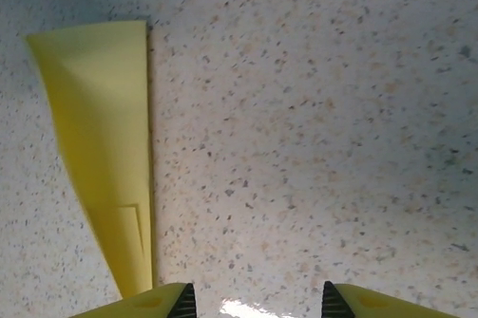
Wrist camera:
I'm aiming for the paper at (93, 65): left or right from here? Left
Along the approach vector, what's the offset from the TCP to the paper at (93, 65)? Roughly 14.2 cm
